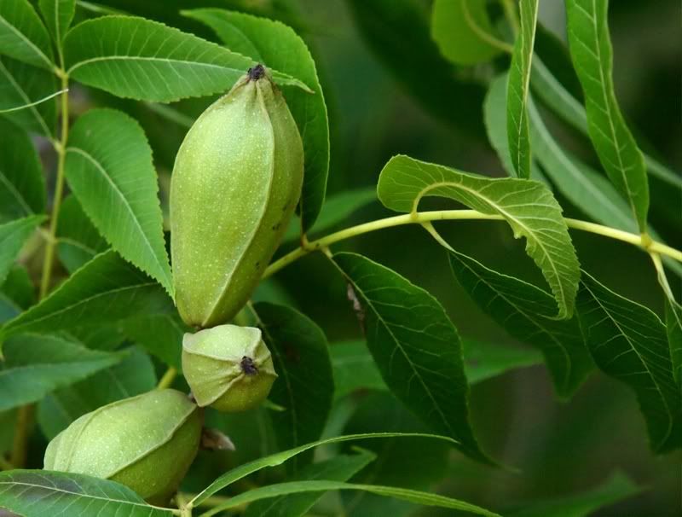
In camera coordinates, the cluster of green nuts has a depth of 11.3 in.
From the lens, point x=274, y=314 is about 12.4 in away.
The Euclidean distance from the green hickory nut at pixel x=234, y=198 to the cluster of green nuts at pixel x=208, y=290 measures 0.7 in.
